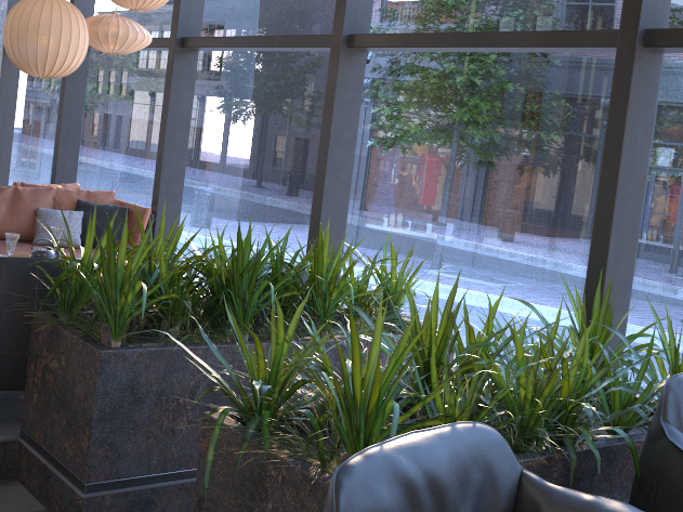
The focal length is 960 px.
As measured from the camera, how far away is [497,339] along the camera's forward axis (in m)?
3.47

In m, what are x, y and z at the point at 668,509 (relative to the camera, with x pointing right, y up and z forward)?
(0.94, -0.73, 2.75)

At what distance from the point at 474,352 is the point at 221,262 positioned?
4.51 feet

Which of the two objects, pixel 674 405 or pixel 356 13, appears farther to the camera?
pixel 356 13

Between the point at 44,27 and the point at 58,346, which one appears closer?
the point at 58,346

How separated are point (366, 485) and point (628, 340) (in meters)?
2.00

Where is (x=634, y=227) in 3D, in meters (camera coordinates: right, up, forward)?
(1.27, 0.12, 4.08)

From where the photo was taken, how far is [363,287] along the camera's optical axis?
4.58 metres

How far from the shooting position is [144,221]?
23.7ft

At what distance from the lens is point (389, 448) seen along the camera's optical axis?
87.0 inches

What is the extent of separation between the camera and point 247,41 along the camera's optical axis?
6.43m

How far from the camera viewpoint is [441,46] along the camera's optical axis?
16.1 ft

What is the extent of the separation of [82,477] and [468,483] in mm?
1843

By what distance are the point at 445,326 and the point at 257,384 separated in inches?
36.8

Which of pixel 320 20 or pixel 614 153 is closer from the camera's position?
pixel 614 153

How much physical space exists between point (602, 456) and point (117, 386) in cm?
178

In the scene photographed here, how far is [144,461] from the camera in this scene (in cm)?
380

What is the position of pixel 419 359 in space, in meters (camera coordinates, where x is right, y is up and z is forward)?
(0.26, -0.34, 3.19)

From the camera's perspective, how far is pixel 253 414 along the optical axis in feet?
9.79

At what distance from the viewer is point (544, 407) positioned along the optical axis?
10.3ft

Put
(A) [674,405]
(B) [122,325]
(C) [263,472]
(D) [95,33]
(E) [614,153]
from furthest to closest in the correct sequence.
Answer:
(D) [95,33] > (E) [614,153] > (B) [122,325] > (A) [674,405] > (C) [263,472]

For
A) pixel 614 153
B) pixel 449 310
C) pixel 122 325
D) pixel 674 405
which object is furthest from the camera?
pixel 614 153

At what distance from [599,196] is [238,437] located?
6.56 ft
